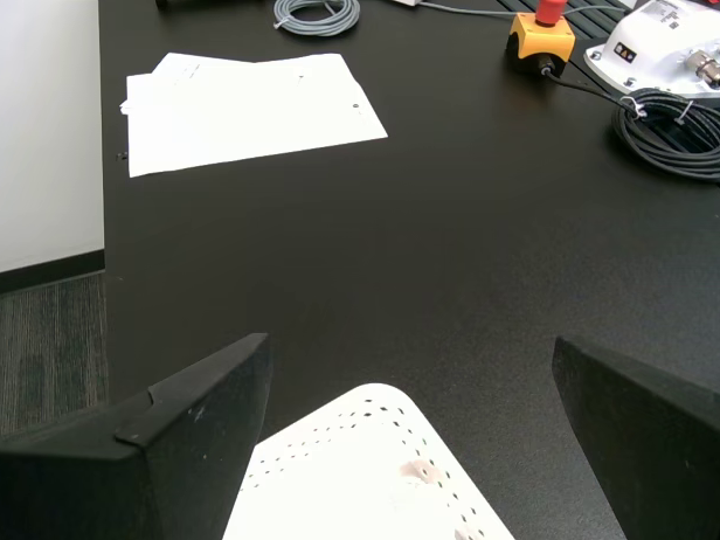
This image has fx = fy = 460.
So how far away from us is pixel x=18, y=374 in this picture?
About 49 inches
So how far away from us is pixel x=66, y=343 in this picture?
About 51 inches
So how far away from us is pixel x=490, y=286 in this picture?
About 16 inches
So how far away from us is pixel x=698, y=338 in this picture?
About 15 inches
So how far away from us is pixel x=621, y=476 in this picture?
About 3 inches
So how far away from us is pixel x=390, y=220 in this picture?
About 18 inches
